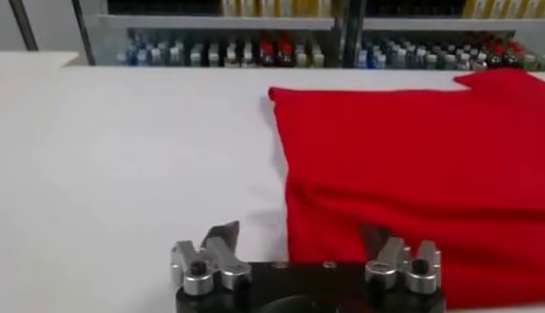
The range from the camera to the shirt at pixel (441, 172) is 353mm.
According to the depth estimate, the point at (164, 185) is 331mm from the camera.
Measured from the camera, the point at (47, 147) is 378mm away.
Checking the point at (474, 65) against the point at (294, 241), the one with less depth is the point at (294, 241).
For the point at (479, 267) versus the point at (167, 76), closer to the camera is the point at (479, 267).
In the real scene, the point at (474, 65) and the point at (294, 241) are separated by 1470mm, point to point.
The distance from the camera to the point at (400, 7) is 1299mm.
